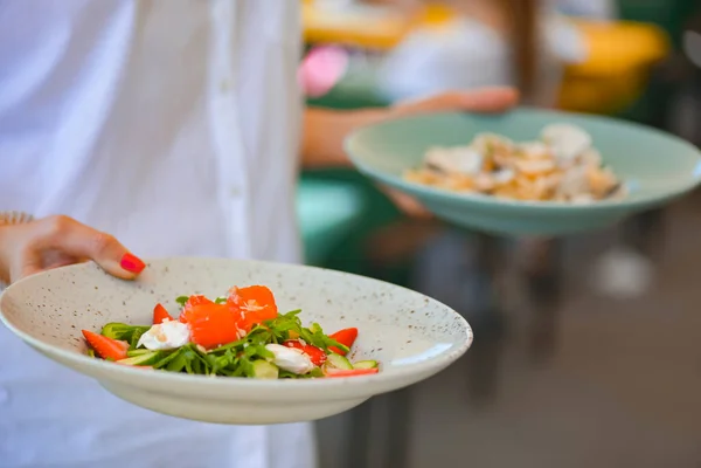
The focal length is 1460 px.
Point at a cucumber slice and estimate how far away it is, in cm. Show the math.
Location: (143, 358)
Edges: (118, 362), (160, 356)
Size in pixels = √((160 − 118)² + (362 − 356)²) = 42 px
Physical size ≈ 2.4 cm
Depth = focal length × physical size ÷ size in pixels = 1460 × 2.4 ÷ 42 = 83.4 cm
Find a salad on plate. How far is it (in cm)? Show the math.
Location: (230, 339)
Edges: (83, 332), (377, 363)
Size in pixels = √((377 − 83)² + (363 − 332)²) = 296 px
Physical size ≈ 16.8 cm
Depth = focal length × physical size ÷ size in pixels = 1460 × 16.8 ÷ 296 = 82.9 cm
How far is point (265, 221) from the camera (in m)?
1.179
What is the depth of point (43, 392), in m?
1.064
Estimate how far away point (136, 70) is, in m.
1.076
